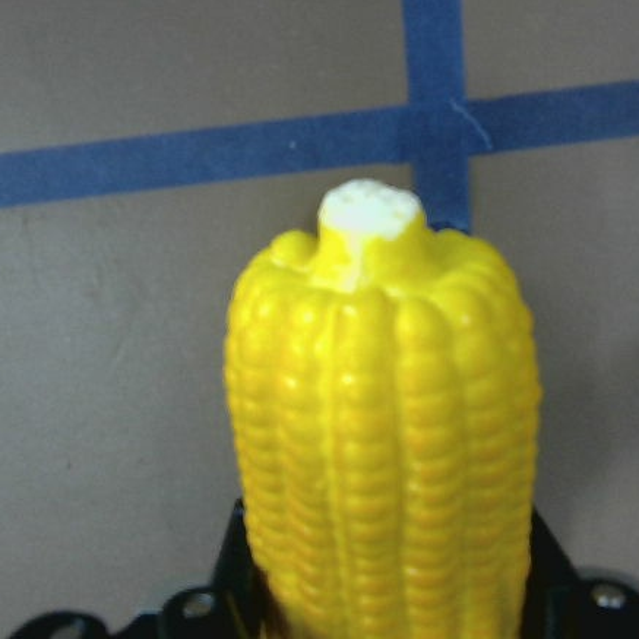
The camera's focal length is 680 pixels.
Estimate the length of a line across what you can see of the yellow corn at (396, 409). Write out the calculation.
True size: about 4.7 cm
Opposite edges: (230, 409), (535, 409)
Size in pixels = 535 - 230 = 305 px
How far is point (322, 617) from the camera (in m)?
0.11
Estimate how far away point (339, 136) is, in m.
0.12
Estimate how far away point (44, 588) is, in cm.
16.1
